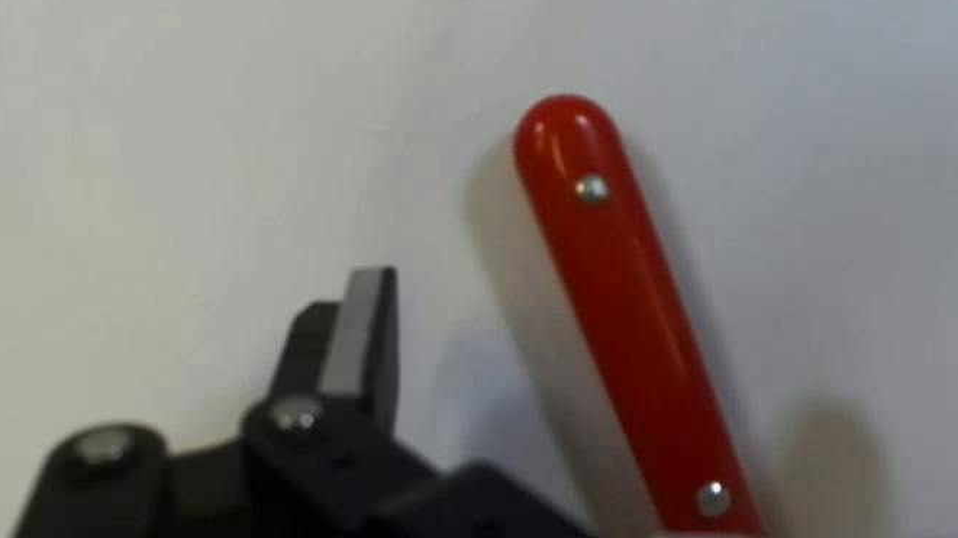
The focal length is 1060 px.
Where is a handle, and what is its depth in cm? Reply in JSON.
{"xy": [628, 306], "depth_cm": 16.7}
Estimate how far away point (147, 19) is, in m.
0.182
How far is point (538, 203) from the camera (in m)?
0.171
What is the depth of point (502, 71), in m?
0.180
